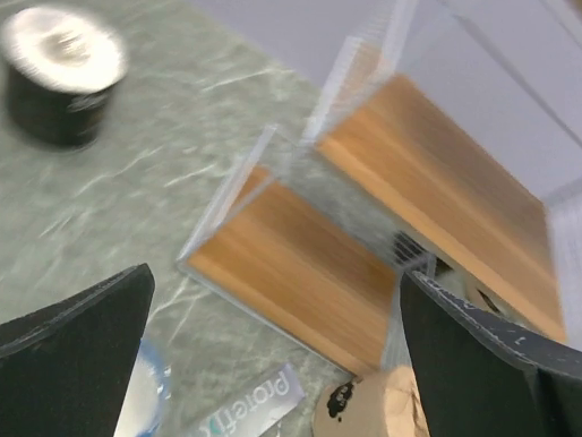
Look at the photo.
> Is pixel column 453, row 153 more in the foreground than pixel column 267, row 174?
yes
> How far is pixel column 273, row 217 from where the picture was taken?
589 mm
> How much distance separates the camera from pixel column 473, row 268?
362 mm
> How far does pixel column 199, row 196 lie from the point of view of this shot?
550 mm
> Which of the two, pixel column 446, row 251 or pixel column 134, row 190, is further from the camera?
pixel column 134, row 190
